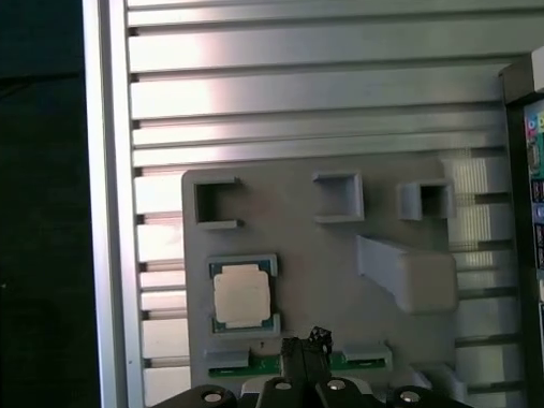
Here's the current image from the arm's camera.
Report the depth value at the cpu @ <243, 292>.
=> around 0.334m
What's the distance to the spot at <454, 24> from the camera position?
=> around 0.354m
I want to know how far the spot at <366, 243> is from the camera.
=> around 0.328m
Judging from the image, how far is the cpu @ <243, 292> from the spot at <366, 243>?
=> around 0.103m
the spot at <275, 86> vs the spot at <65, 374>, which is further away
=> the spot at <65, 374>
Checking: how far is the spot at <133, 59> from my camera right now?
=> around 0.356m
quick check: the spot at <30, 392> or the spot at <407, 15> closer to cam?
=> the spot at <407, 15>
